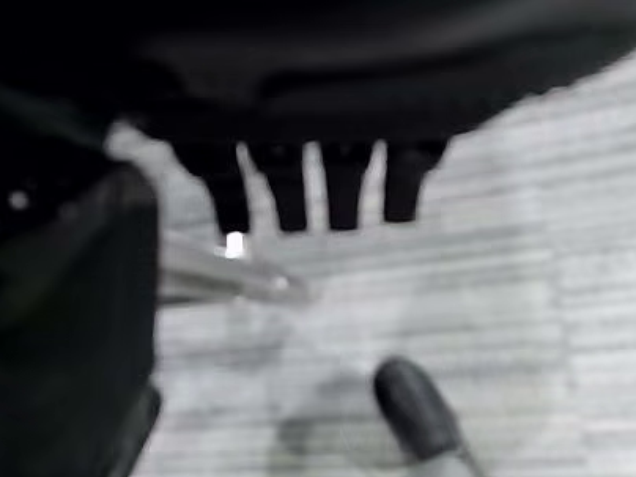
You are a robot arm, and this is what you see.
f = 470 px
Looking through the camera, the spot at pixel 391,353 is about 57.7 centimeters away.
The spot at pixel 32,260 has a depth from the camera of 6.7 centimeters.
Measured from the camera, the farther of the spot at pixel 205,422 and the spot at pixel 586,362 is the spot at pixel 205,422.
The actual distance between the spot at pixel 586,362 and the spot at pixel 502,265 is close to 13.2 centimeters.
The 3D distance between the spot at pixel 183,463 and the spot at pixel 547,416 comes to 46.2 centimeters.
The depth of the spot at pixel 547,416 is 50.9 centimeters.
